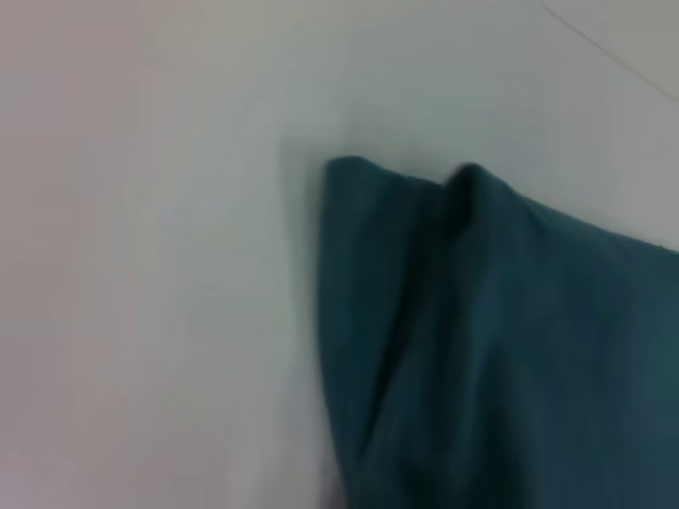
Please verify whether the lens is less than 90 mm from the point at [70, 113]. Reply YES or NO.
NO

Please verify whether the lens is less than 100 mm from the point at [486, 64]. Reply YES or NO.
NO

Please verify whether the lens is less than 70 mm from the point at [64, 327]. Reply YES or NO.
NO

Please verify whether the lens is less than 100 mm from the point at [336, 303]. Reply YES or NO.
NO

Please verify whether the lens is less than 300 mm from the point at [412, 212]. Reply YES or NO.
YES

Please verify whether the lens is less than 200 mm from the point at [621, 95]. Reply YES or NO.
NO

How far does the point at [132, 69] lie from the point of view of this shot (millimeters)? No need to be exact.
Approx. 195 mm

